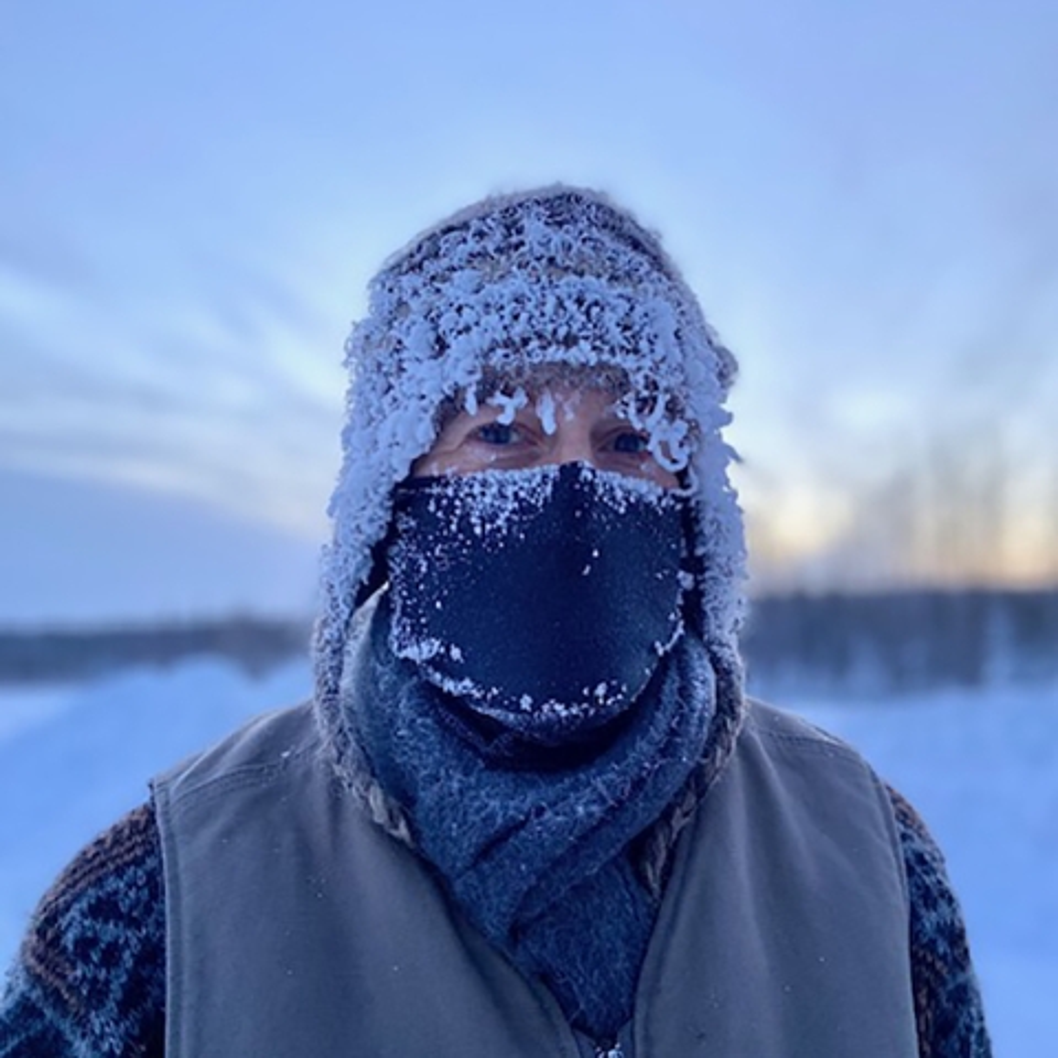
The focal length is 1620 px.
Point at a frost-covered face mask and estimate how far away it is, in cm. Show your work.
Pixel: (538, 591)
Endpoints: (391, 580), (679, 600)
Size in pixels = sqrt((679 - 391)^2 + (600 - 580)^2) = 289 px
Actual size: about 16.1 cm
Distance from the camera = focal length * actual size / size in pixels = 1620 * 16.1 / 289 = 90.2 cm
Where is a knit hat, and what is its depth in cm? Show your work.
Pixel: (521, 331)
Endpoints: (344, 446), (706, 322)
Size in pixels = sqrt((706 - 344)^2 + (446 - 322)^2) = 383 px
Actual size: about 22.2 cm
Distance from the camera = focal length * actual size / size in pixels = 1620 * 22.2 / 383 = 93.9 cm
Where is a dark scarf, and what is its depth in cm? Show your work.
Pixel: (538, 818)
Endpoints: (358, 646), (649, 929)
Size in pixels = sqrt((649 - 358)^2 + (929 - 646)^2) = 406 px
Actual size: about 21.1 cm
Distance from the camera = focal length * actual size / size in pixels = 1620 * 21.1 / 406 = 84.2 cm
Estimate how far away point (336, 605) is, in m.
0.928
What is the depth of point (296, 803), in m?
0.876
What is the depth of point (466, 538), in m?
0.904
